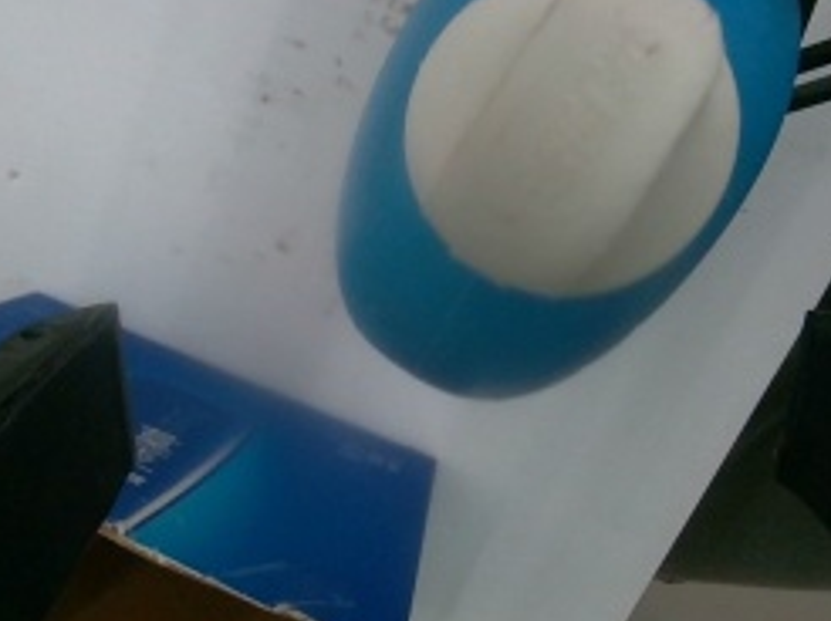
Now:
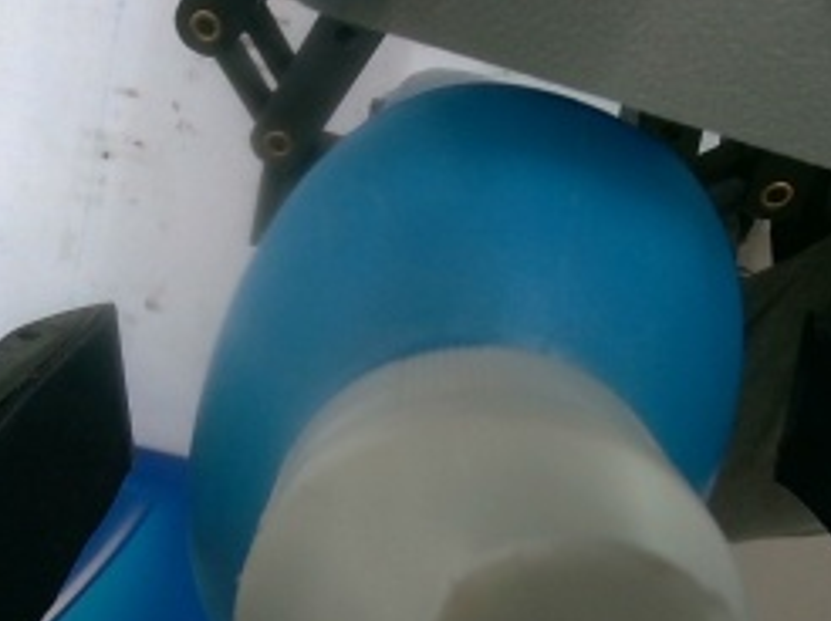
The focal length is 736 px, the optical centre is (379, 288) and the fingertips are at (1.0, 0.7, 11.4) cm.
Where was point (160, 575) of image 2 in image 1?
[259, 490]
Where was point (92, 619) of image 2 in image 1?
[203, 510]
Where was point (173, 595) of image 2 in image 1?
[271, 509]
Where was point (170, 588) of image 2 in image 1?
[268, 503]
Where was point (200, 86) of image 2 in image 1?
[364, 44]
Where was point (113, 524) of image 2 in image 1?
[219, 437]
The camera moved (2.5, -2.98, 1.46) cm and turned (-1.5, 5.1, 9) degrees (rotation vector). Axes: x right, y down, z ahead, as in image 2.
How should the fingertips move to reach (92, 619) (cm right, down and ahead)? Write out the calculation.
Same point in image 1: (203, 510)
Lens distortion: small
Corrected for the turn = (203, 510) rotated by (1.5, -5.1, -9) degrees = (170, 524)
Parallax in y = 524 − 619 = -95 px
Pixels from centre = 524 − 288 = 236 px
Depth = (focal length × move down − pixels from centre × move ahead) / parallax = (736 × (-2.98) − 236 × 1.46) / (-95) = (-2193.28 − 344.56) / (-95) = -2537.84 / (-95) = 26.7 cm
Right of the camera = (x − centre x) × depth / focal length = (92 − 379) × 26.7 / 736 = -10.4 cm
Down from the camera = (y − centre y) × depth / focal length = (619 − 288) × 26.7 / 736 = 12.0 cm
From the fingertips = (right, down, depth) − fingertips = (-10.4, 12.0, 26.7) − (1.0, 0.7, 11.4) = (-11.4, 11.3, 15.3) cm
Between the fingers? no
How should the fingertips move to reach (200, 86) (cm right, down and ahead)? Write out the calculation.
Same point in image 1: (364, 44)
Lens distortion: small
Corrected for the turn = (364, 44) rotated by (1.5, -5.1, -9) degrees = (258, 31)
Parallax in x = 258 − 200 = 58 px
Pixels from centre = 258 − 379 = -121 px
Depth = (focal length × move right − pixels from centre × move ahead) / parallax = (736 × 2.5 − (-121) × 1.46) / 58 = (1840 − (-176.66)) / 58 = 2016.66 / 58 = 34.8 cm
Right of the camera = (x − centre x) × depth / focal length = (200 − 379) × 34.8 / 736 = -8.5 cm
Down from the camera = (y − centre y) × depth / focal length = (86 − 288) × 34.8 / 736 = -9.6 cm
From the fingertips = (right, down, depth) − fingertips = (-8.5, -9.6, 34.8) − (1.0, 0.7, 11.4) = (-9.5, -10.3, 23.4) cm
Between the fingers? no
